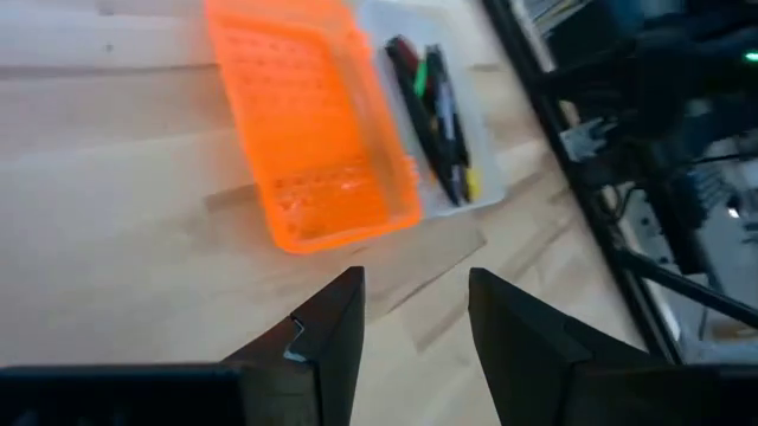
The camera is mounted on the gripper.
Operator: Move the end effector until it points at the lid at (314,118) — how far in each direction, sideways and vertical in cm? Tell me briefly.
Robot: 7.3 cm left and 2.0 cm up, roughly.
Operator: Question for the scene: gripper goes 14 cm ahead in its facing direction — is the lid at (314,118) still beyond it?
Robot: yes
